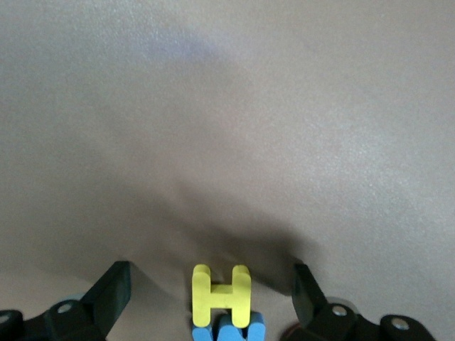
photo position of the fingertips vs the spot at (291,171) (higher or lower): Lower.
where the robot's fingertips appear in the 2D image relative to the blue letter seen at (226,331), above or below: Above.
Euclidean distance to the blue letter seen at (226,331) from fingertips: 3.1 centimeters.
